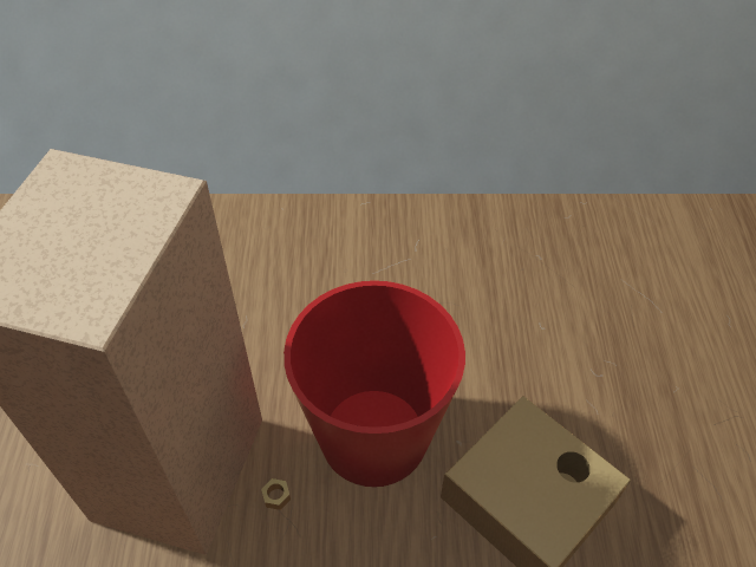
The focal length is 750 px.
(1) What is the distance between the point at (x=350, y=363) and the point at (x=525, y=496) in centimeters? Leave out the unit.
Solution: 11
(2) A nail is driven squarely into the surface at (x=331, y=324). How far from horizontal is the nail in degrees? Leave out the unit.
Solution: 9
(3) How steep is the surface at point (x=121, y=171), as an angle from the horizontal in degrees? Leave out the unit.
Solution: 0
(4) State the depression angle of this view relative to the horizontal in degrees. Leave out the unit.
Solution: 52
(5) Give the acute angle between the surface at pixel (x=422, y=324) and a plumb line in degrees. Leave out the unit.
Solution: 9
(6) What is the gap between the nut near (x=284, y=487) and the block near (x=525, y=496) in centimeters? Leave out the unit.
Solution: 8
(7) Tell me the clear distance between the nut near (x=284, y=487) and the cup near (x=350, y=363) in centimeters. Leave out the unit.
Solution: 2
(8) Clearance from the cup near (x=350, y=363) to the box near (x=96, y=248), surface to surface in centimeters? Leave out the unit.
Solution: 2
